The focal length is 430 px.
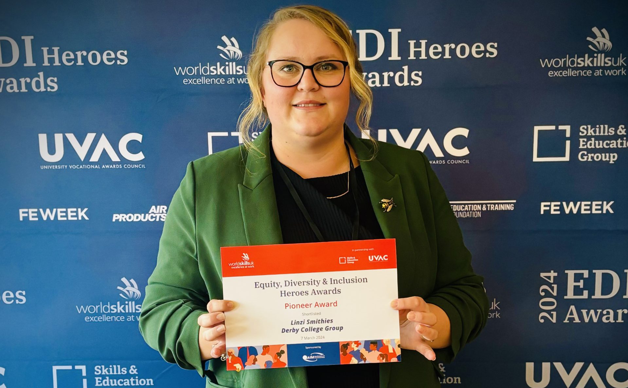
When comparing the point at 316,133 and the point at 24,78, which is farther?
the point at 24,78

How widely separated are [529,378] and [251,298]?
163 centimetres

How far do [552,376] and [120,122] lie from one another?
229 centimetres

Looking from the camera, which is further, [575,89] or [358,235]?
[575,89]

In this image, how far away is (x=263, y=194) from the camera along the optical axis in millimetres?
1189

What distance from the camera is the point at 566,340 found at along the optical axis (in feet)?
6.58

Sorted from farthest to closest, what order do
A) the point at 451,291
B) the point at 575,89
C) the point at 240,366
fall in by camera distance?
the point at 575,89 → the point at 451,291 → the point at 240,366

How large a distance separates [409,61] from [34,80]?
165 cm

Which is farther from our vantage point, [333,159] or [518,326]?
[518,326]

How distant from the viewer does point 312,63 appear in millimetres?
1148

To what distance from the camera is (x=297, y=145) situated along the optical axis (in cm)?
121

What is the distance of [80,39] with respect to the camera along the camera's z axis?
189 cm

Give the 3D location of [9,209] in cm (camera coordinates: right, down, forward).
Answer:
(-137, 7, 196)

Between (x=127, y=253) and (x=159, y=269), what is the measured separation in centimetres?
85

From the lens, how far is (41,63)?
6.26ft

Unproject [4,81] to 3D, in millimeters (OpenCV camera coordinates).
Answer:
(-1361, -495, 1910)

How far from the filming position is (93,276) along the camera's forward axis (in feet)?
6.55

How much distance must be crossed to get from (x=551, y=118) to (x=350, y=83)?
1144 millimetres

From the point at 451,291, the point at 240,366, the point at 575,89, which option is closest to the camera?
the point at 240,366

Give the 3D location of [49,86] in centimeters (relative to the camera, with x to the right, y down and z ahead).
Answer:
(-117, -47, 192)

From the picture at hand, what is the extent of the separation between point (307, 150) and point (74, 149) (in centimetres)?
128

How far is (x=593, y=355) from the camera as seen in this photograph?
6.61ft

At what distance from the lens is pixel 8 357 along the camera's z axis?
2031mm
